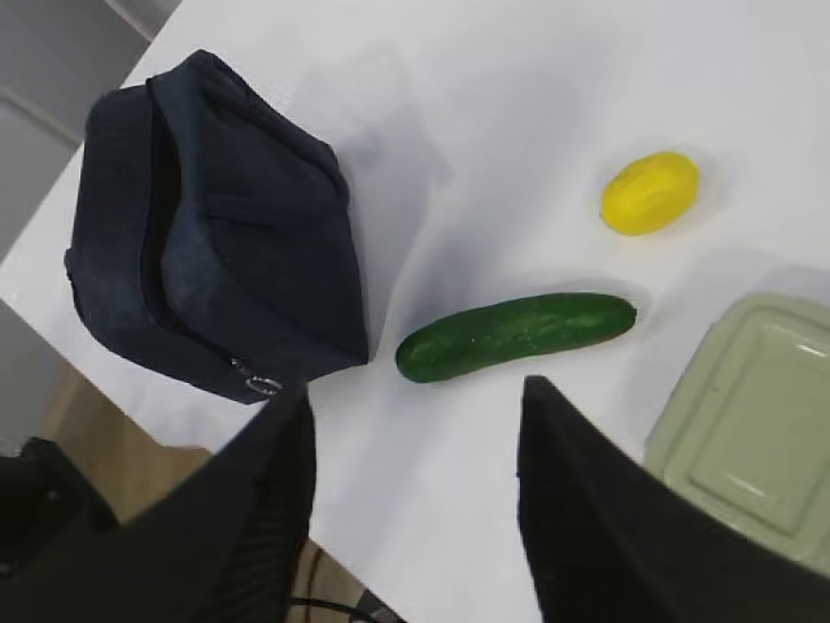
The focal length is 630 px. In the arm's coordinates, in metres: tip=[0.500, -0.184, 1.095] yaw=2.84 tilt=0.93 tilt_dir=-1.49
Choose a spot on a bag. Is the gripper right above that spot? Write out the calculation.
Bag: pixel (212, 262)
Where the gripper would land: (639, 519)
Offset right in the picture ≈ -0.194 m
Offset up in the picture ≈ 0.139 m
Picture right, in the arm's axes = (cos(yaw), sin(yaw)) = (cos(2.84), sin(2.84)) = (-0.955, 0.297)
Picture up, in the arm's axes = (-sin(yaw), cos(yaw)) = (-0.297, -0.955)
Move = offset right * picture right + offset up * picture up = -0.194 * (-0.955, 0.297) + 0.139 * (-0.297, -0.955) = (0.144, -0.190) m
Target = tip + move = (0.500, -0.184) + (0.144, -0.190) = (0.644, -0.374) m
Distance to move = sqrt(0.144^2 + (-0.190)^2) = 0.238 m
Lined up (within 0.02 m)? 0.238 >= 0.02, so no
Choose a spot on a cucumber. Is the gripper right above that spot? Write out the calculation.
Cucumber: pixel (471, 340)
Where the gripper would land: (639, 519)
Offset right in the picture ≈ -0.089 m
Offset up in the picture ≈ 0.118 m
Picture right, in the arm's axes = (cos(yaw), sin(yaw)) = (cos(2.84), sin(2.84)) = (-0.955, 0.297)
Picture up, in the arm's axes = (-sin(yaw), cos(yaw)) = (-0.297, -0.955)
Move = offset right * picture right + offset up * picture up = -0.089 * (-0.955, 0.297) + 0.118 * (-0.297, -0.955) = (0.050, -0.139) m
Target = tip + move = (0.500, -0.184) + (0.050, -0.139) = (0.550, -0.323) m
Distance to move = sqrt(0.050^2 + (-0.139)^2) = 0.148 m
Lined up (within 0.02 m)? 0.148 >= 0.02, so no
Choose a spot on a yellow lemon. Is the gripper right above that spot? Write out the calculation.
Yellow lemon: pixel (652, 191)
Where the gripper would land: (639, 519)
Offset right in the picture ≈ 0.044 m
Offset up in the picture ≈ 0.198 m
Picture right, in the arm's axes = (cos(yaw), sin(yaw)) = (cos(2.84), sin(2.84)) = (-0.955, 0.297)
Picture up, in the arm's axes = (-sin(yaw), cos(yaw)) = (-0.297, -0.955)
Move = offset right * picture right + offset up * picture up = 0.044 * (-0.955, 0.297) + 0.198 * (-0.297, -0.955) = (-0.101, -0.176) m
Target = tip + move = (0.500, -0.184) + (-0.101, -0.176) = (0.399, -0.360) m
Distance to move = sqrt((-0.101)^2 + (-0.176)^2) = 0.203 m
Lined up (within 0.02 m)? 0.203 >= 0.02, so no
